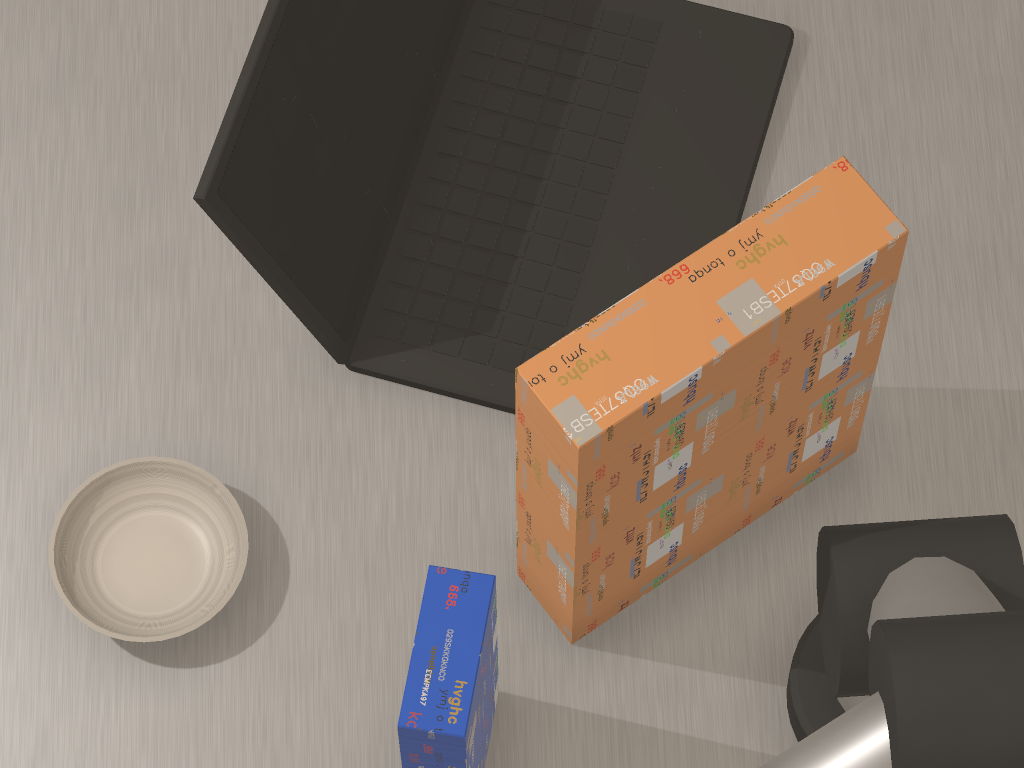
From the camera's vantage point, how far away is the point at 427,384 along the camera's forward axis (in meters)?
1.871

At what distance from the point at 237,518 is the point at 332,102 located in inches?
9.98

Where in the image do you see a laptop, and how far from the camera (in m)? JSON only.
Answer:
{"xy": [484, 168], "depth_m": 1.931}

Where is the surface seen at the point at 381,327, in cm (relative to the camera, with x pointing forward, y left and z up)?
(188.5, 8.0, 3.4)

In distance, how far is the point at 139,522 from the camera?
184.1cm

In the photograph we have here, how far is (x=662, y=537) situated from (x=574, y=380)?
21.5cm

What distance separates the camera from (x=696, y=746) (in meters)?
1.785

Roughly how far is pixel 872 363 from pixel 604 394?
239 millimetres

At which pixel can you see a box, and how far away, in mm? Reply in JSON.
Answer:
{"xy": [702, 398], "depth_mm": 1609}

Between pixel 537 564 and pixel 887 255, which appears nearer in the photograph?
pixel 887 255

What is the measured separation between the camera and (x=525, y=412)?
1.603 meters

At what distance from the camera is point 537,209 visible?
191.9 cm

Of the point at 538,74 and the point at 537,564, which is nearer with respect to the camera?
the point at 537,564

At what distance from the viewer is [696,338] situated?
157.8 cm

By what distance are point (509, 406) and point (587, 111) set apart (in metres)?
0.209

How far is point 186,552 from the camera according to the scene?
6.014 ft

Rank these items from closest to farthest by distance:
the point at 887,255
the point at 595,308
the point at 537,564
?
the point at 887,255, the point at 537,564, the point at 595,308

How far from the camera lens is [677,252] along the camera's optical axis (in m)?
1.907

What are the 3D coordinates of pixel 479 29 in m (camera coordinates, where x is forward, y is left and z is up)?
(1.975, 0.021, 0.226)
